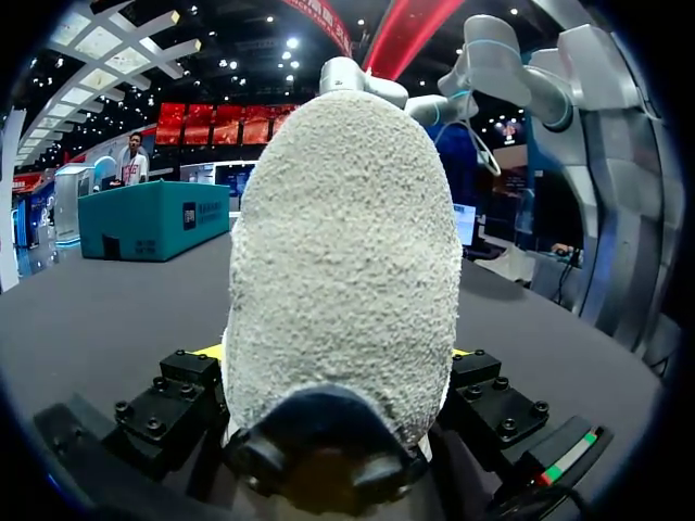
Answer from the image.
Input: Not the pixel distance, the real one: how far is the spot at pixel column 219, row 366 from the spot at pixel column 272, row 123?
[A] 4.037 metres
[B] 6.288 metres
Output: B
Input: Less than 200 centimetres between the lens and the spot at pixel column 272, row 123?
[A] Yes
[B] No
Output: B
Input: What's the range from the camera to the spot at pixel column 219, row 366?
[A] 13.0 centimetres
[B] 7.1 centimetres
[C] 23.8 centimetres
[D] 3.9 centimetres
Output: B
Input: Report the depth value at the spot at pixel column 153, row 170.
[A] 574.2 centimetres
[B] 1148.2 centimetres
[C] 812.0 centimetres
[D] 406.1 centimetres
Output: D
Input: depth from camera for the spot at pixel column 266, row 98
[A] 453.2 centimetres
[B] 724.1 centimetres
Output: A
